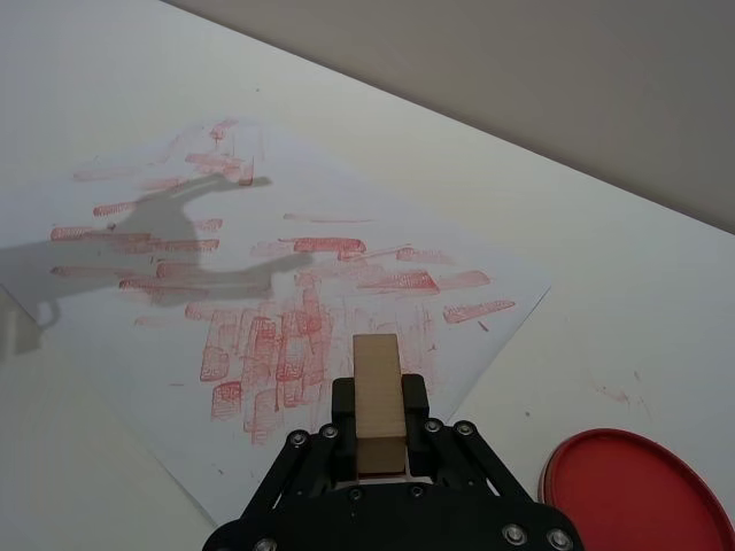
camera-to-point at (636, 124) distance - 0.31 meters.
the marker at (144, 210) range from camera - Marker not visible.
